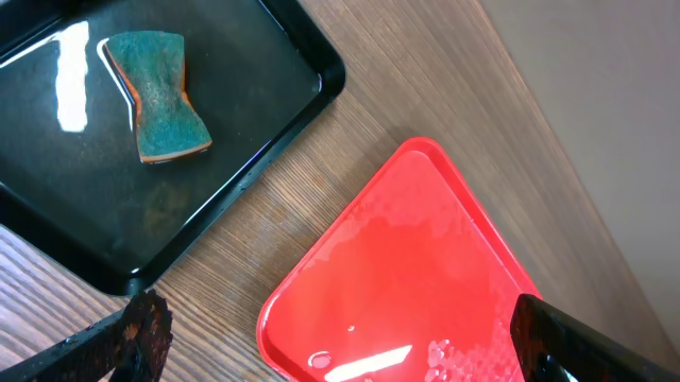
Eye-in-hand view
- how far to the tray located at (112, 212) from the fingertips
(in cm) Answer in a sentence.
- The separation between the fingertips and the tray located at (112, 212) measures 25.0 cm.
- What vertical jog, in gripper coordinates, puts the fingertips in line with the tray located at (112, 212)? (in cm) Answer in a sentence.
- The TCP, moving up or down in the end effector's frame to center on the tray located at (112, 212), needs to go 6.1 cm down.
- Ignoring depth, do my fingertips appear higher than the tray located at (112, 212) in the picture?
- No.
